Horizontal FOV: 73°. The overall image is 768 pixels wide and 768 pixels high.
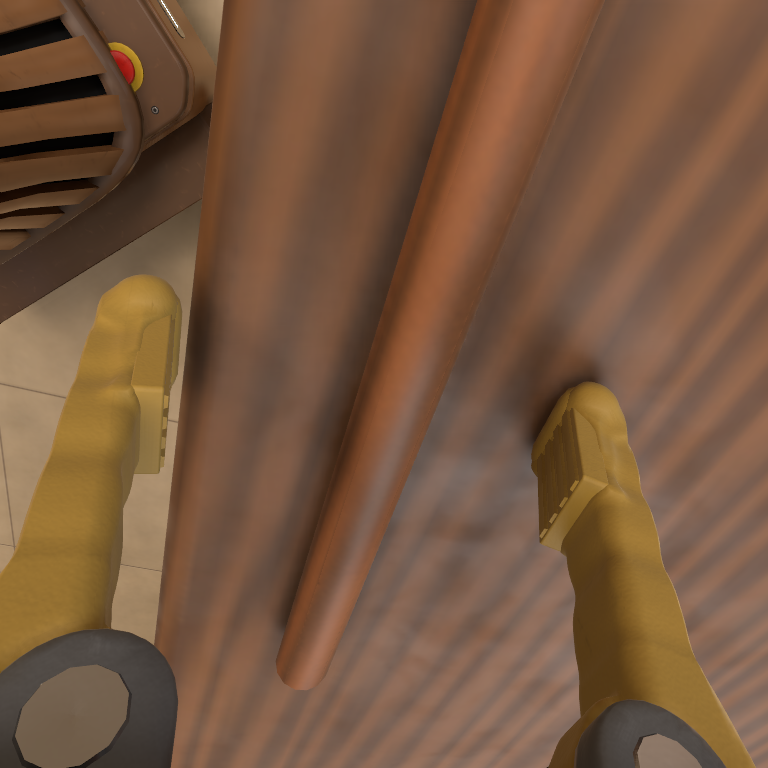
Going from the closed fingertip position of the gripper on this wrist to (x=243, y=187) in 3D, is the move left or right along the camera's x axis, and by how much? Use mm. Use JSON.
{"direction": "left", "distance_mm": 27}

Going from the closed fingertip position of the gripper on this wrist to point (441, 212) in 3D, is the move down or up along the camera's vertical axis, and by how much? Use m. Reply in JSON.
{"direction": "up", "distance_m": 0.030}

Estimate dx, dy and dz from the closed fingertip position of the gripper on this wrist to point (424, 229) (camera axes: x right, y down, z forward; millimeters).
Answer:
(11, -28, -36)

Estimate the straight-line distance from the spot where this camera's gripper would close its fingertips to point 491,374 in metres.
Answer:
0.031

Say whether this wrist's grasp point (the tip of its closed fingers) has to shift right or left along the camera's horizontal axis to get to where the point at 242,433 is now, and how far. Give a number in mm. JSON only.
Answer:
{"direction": "left", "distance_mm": 38}

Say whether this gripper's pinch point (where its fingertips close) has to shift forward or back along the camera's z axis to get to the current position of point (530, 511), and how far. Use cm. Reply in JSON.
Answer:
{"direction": "forward", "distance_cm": 3.0}

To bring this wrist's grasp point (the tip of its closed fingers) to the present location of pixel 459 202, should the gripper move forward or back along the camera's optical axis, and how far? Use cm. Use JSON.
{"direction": "back", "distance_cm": 4.2}

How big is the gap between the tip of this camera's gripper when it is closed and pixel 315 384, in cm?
1.6

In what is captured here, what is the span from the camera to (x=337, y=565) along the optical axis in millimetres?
148

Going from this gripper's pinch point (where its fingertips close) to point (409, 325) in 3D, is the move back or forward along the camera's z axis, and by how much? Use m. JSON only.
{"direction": "back", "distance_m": 0.028}

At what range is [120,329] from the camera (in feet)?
0.341

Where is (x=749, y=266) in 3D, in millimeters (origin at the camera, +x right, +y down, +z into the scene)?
(86, -28, 122)

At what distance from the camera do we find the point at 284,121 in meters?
0.103

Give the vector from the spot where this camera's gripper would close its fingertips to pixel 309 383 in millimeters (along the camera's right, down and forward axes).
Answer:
(-17, 2, 2)

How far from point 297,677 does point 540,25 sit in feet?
0.644

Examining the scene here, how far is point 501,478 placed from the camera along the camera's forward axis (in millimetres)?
157

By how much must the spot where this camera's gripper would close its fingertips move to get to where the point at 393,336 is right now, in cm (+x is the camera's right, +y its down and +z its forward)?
(0.5, -0.9, -2.4)

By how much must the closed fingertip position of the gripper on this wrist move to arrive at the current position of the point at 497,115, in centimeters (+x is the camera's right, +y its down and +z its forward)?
(2.2, -4.3, -5.0)
